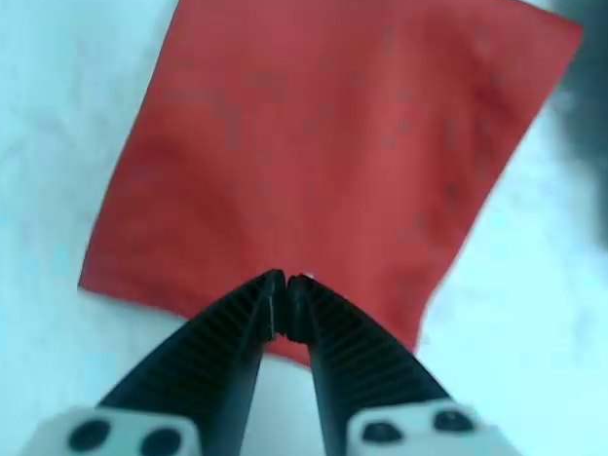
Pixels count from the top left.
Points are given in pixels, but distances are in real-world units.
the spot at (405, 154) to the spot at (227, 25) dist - 0.095 m
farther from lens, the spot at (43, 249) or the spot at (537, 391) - the spot at (43, 249)
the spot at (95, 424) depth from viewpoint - 0.075 m
